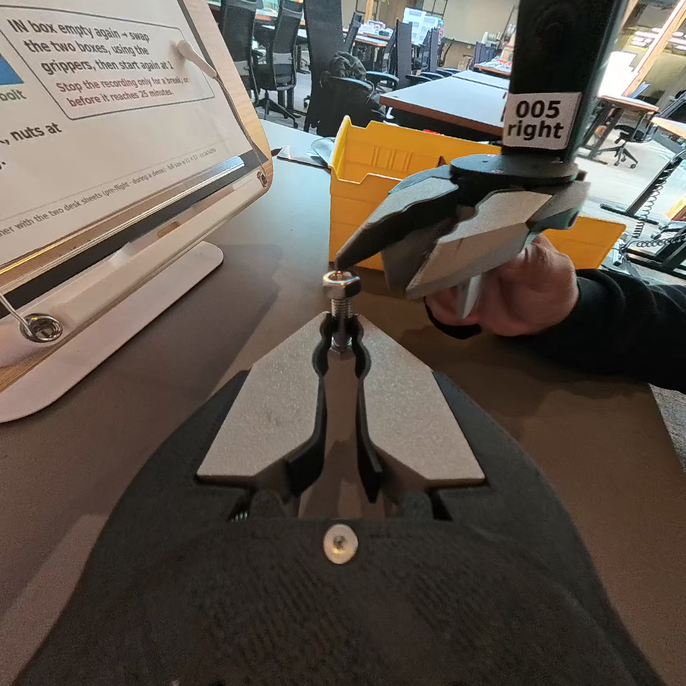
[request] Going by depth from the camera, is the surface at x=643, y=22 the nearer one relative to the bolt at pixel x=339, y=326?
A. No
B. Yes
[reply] A.
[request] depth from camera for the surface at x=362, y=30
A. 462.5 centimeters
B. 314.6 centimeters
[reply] A.
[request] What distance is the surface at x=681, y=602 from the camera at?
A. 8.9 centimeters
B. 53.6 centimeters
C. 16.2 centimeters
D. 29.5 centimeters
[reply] C.
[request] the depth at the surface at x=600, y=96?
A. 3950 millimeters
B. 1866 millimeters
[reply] A.
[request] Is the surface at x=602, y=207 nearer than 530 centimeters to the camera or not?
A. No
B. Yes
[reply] B.
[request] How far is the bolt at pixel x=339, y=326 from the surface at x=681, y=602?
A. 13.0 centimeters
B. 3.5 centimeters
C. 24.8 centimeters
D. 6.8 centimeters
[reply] C.
